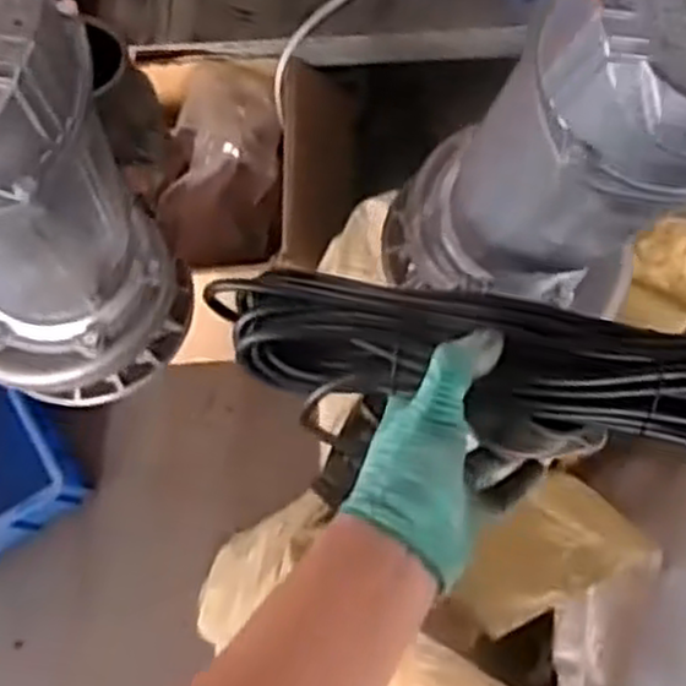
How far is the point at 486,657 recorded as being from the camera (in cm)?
94.4

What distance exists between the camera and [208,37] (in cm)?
124.9

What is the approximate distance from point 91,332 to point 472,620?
0.510 m

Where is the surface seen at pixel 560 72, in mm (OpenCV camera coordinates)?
(103, -128, 414)

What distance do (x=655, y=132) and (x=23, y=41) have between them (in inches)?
11.00

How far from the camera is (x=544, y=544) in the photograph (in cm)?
97.4

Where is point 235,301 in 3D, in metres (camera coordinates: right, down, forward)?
(-0.067, -0.029, 0.593)

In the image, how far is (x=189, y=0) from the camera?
49.10 inches

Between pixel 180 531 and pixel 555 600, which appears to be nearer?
pixel 555 600

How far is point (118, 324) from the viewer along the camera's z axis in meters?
0.665

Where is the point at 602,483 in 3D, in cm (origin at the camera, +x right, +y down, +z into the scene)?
(31.4, 16.4, 110.7)

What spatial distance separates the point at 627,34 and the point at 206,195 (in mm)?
1008

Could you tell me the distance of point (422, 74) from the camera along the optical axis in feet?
4.403

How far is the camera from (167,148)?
52.82 inches

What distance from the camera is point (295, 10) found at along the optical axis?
124.8 cm

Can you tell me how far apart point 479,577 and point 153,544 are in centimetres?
70.5

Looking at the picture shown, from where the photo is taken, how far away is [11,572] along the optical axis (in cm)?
145.4

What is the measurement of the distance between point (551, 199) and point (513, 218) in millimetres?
66

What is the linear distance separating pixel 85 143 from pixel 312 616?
264 millimetres
